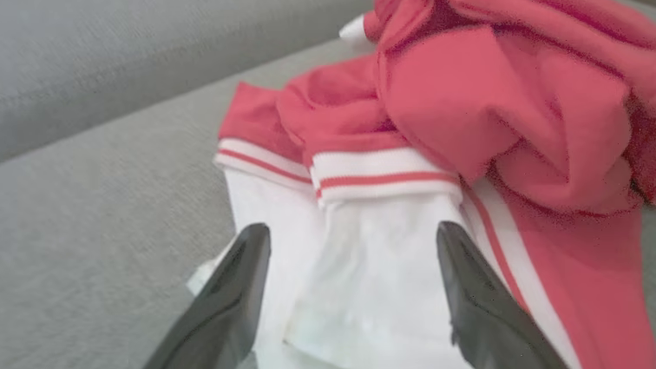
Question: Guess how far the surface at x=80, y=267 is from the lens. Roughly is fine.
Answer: 18 centimetres

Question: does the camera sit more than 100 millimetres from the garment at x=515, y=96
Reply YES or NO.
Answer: YES

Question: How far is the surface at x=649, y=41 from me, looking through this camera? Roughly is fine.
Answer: 15 centimetres

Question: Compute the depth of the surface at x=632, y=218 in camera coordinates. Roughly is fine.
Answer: 18 centimetres

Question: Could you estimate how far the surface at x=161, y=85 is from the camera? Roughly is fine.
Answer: 42 centimetres

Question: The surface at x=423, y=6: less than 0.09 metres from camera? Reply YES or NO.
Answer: NO

